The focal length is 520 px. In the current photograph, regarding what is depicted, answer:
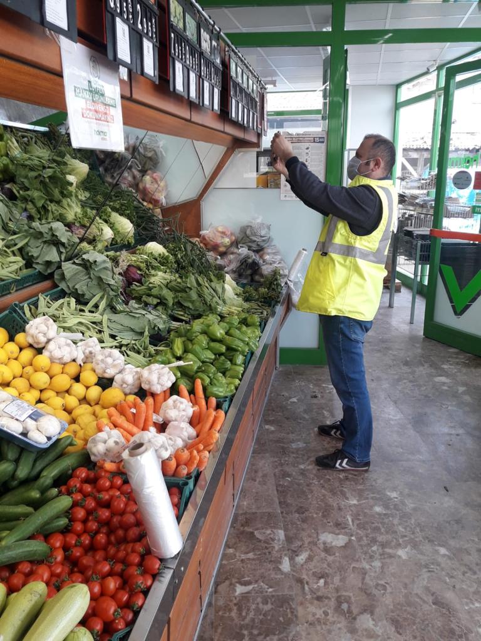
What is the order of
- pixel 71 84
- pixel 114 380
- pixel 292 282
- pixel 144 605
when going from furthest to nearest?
pixel 292 282 → pixel 114 380 → pixel 71 84 → pixel 144 605

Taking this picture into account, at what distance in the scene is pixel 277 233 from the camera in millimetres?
5195

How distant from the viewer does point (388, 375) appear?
505cm

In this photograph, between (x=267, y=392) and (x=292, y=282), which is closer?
(x=267, y=392)

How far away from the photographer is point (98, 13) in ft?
5.12

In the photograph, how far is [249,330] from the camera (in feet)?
9.95

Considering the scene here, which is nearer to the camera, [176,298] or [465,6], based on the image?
[176,298]

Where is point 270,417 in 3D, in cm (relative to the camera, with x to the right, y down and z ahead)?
(24, 78, 418)

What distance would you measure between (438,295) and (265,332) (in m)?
3.69

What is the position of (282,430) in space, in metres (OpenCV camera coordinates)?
(0.32, 0.84, 3.96)

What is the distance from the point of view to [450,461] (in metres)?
3.51

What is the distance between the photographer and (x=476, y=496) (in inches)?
123

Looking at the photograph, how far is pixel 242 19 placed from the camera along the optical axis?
20.5 ft

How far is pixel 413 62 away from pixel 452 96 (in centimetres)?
503

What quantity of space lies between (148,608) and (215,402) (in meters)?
1.11

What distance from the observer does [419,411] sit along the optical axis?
4270 mm

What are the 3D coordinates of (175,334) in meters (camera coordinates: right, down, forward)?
(-0.36, 0.08, 2.84)

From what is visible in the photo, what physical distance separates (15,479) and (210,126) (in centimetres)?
216

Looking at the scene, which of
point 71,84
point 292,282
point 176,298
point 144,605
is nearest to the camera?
point 144,605

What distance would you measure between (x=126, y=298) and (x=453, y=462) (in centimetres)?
241

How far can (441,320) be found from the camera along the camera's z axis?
20.2ft

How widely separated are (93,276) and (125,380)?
0.76m

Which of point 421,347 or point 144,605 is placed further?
point 421,347
